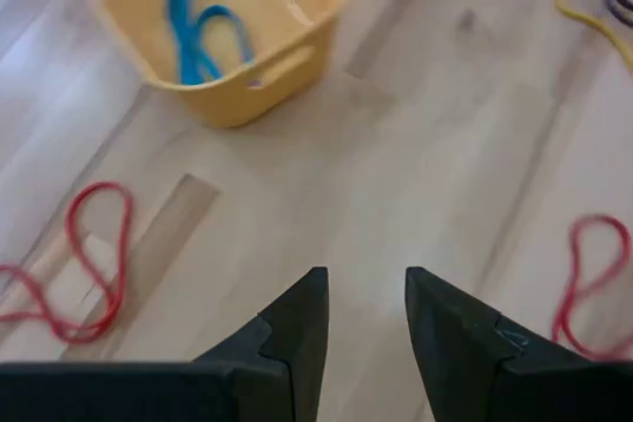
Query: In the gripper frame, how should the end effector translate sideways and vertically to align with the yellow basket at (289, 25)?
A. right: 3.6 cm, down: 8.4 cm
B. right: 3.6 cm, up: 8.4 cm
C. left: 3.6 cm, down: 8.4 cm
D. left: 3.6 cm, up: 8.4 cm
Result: D.
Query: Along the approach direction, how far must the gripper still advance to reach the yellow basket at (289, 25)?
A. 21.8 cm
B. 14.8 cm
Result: B.
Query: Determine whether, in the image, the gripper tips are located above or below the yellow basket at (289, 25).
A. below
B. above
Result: A.
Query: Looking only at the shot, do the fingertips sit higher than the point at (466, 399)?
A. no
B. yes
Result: B.
